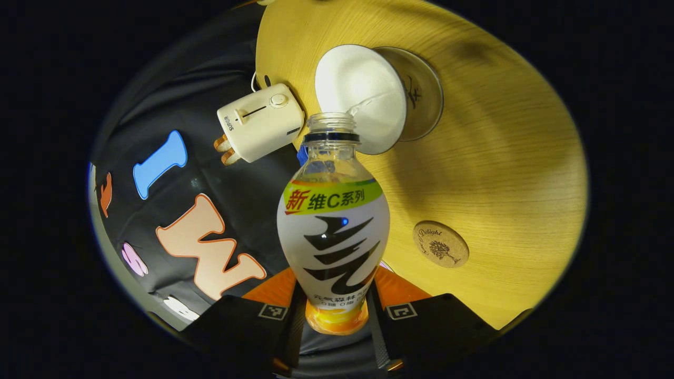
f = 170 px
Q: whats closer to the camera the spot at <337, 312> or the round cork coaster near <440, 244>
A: The spot at <337, 312>, it seems.
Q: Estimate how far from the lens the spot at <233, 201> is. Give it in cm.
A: Maybe 51.1 centimetres.
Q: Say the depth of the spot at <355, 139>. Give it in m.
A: That's 0.083 metres.
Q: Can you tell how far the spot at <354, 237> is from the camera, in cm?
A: Approximately 6.6 centimetres.
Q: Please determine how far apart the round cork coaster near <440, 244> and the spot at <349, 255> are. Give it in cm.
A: Approximately 23.8 centimetres.
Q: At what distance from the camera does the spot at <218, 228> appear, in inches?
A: It's roughly 19.1 inches from the lens.
